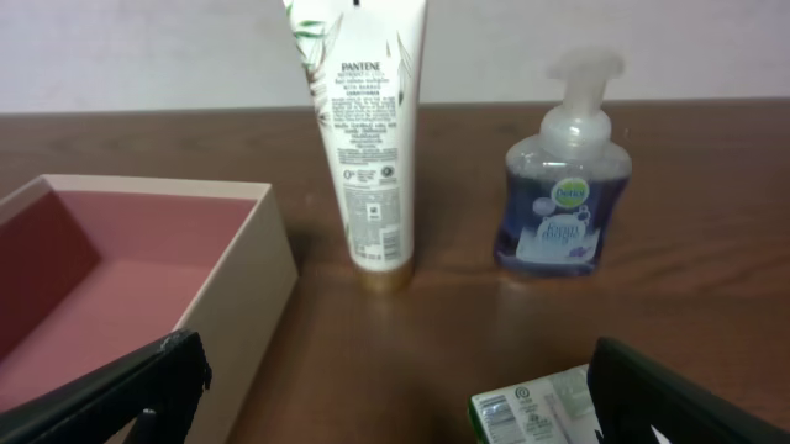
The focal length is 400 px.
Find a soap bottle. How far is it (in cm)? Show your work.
Position in the image: (562, 185)
Opposite edges: (506, 154), (631, 170)
Apparent span = √((631 − 506)² + (170 − 154)²) = 126 px
Actual span ≈ 7.8 cm
Distance = focal length × actual span / apparent span = 400 × 7.8 / 126 = 24.8 cm
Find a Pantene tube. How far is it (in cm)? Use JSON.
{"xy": [367, 136], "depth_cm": 23.6}
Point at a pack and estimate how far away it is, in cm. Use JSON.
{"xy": [537, 413], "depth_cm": 20.9}
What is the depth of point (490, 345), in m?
0.272
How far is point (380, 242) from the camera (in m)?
0.283
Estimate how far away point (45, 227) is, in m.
0.303
